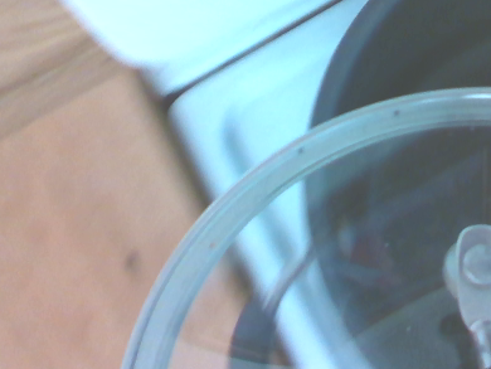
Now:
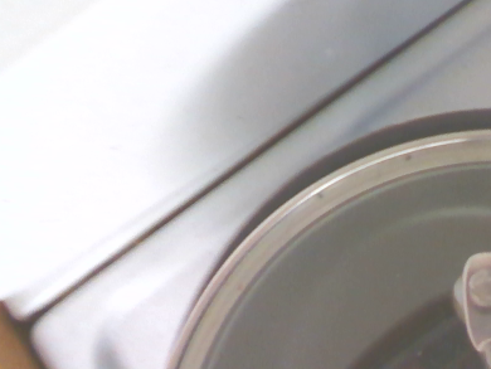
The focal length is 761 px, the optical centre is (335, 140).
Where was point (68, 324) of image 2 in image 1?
[200, 105]
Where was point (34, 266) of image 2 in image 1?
[188, 38]
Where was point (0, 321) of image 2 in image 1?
[146, 93]
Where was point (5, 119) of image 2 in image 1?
out of view
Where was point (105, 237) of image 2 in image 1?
[244, 27]
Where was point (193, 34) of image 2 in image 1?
out of view
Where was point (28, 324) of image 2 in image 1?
[165, 102]
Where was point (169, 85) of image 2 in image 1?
out of view
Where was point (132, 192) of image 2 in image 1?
out of view
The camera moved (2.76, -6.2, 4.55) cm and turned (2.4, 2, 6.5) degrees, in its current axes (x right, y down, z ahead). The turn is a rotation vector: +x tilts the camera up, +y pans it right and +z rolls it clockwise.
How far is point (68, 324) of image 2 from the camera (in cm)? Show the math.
In image 1: (200, 105)
Lens distortion: small
Corrected for the turn = (200, 105) rotated by (-2.4, -2, -6.5) degrees = (171, 154)
Disparity in y = 154 − 324 = -170 px
Pixels from centre = 154 − 140 = 14 px
Depth = (focal length × move down − pixels from centre × move ahead) ÷ disparity = (761 × (-6.2) − 14 × 4.55) ÷ (-170) = (-4718.2 − 63.7) ÷ (-170) = -4781.9 ÷ (-170) = 28.1 cm
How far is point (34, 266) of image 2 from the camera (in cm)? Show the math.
In image 1: (188, 38)
Lens distortion: small
Corrected for the turn = (188, 38) rotated by (-2.4, -2, -6.5) degrees = (152, 88)
Disparity in y = 88 − 266 = -178 px
Pixels from centre = 88 − 140 = -52 px
Depth = (focal length × move down − pixels from centre × move ahead) ÷ disparity = (761 × (-6.2) − (-52) × 4.55) ÷ (-178) = (-4718.2 − (-236.6)) ÷ (-178) = -4481.6 ÷ (-178) = 25.2 cm
